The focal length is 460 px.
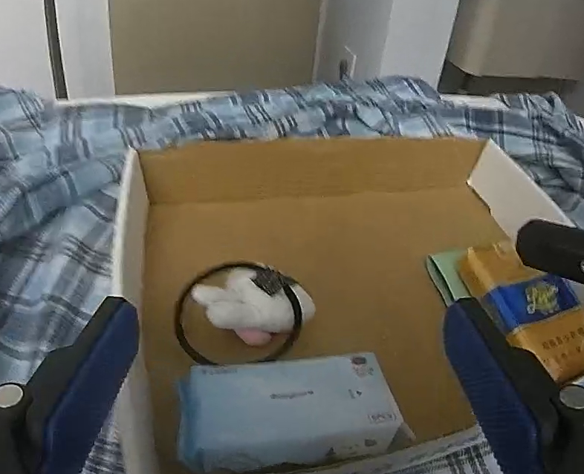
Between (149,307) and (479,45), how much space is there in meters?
1.47

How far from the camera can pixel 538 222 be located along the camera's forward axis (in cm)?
15.8

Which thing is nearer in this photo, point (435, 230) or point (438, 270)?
point (438, 270)

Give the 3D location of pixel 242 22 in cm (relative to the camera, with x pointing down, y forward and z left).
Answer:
(-50.6, 99.4, 11.9)

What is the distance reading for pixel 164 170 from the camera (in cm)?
25.0

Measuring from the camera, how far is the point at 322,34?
1612 millimetres

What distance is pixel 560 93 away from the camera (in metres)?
1.89

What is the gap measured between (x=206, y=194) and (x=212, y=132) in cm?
7.2

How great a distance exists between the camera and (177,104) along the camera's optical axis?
0.35m

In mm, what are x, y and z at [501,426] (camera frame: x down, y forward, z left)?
(38, 76, -40)

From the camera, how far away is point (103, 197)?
263 millimetres

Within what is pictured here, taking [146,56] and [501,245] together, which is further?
[146,56]

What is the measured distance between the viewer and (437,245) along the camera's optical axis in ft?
0.88

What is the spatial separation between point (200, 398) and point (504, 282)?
6.01 inches

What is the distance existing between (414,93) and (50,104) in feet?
1.14

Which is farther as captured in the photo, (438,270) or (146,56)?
(146,56)

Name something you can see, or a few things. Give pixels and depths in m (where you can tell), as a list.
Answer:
- shallow cardboard box (133, 243)
- light blue tissue pack (285, 410): 0.150 m
- white plush hair tie (248, 310)

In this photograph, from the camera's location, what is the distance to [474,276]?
0.22 meters
